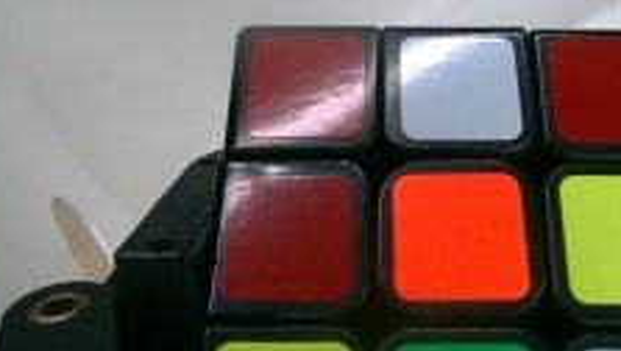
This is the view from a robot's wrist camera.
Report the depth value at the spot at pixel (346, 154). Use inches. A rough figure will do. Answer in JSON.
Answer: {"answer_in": 3}
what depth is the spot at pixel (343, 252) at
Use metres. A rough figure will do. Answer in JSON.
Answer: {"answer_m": 0.07}
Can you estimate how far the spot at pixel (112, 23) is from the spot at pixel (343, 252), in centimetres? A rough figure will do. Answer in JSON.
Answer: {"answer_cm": 14}
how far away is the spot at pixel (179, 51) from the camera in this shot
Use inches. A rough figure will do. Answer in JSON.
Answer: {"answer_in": 8}
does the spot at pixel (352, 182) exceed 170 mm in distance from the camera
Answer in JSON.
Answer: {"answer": false}
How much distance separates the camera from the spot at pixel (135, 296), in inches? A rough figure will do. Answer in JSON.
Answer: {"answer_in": 3}
